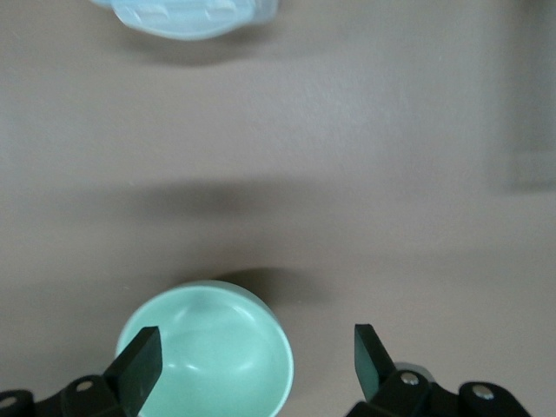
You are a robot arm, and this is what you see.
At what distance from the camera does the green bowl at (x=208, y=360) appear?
Roughly 0.295 metres.
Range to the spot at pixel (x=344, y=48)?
Roughly 0.259 metres.
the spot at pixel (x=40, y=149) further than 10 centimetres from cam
Yes.
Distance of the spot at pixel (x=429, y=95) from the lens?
Roughly 0.265 metres.
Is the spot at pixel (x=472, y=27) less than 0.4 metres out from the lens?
Yes.
